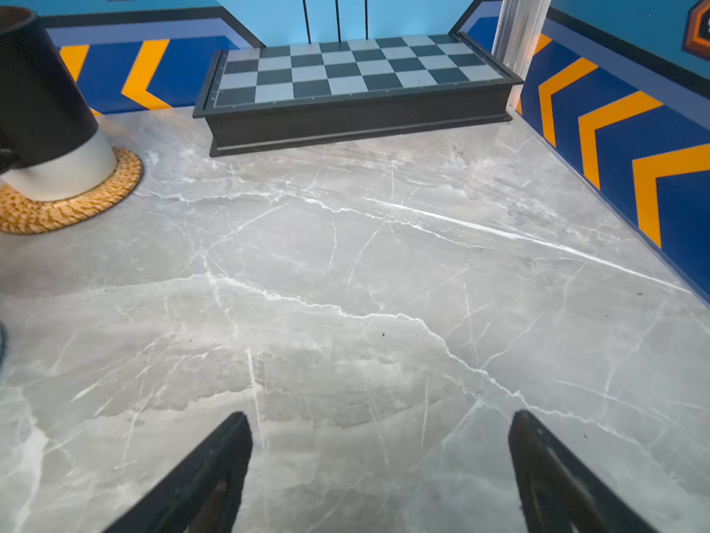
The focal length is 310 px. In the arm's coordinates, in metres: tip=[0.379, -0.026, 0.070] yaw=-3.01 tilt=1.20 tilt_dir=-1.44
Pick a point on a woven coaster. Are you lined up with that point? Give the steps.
Woven coaster: pixel (15, 213)
Where the gripper would land if lowered straight down: (377, 465)
Offset right in the picture ≈ -0.277 m
Offset up in the picture ≈ 0.155 m
Picture right, in the arm's axes = (cos(yaw), sin(yaw)) = (cos(-3.01), sin(-3.01)) = (-0.991, -0.131)
Picture up, in the arm's axes = (-sin(yaw), cos(yaw)) = (0.131, -0.991)
Move = offset right × picture right + offset up × picture up = -0.277 × (-0.991, -0.131) + 0.155 × (0.131, -0.991) = (0.295, -0.117) m
Goal = tip + move = (0.379, -0.026) + (0.295, -0.117) = (0.674, -0.143) m
Length of the move = √(0.295² + (-0.117)²) = 0.317 m
Lined up (within 0.02 m)? 0.317 ≥ 0.02, so no
